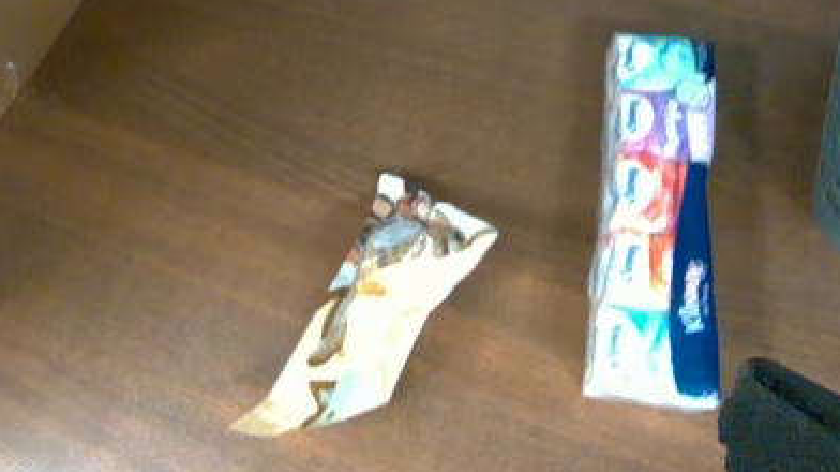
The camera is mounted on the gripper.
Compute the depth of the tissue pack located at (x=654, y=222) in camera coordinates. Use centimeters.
The depth is 46.0 centimeters.
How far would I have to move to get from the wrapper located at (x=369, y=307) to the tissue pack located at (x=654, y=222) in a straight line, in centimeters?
Best guess: 19.8 centimeters.
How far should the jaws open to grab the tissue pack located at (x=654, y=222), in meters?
I'd put it at 0.069 meters.
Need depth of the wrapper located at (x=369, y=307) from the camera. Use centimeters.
The depth is 47.2 centimeters.
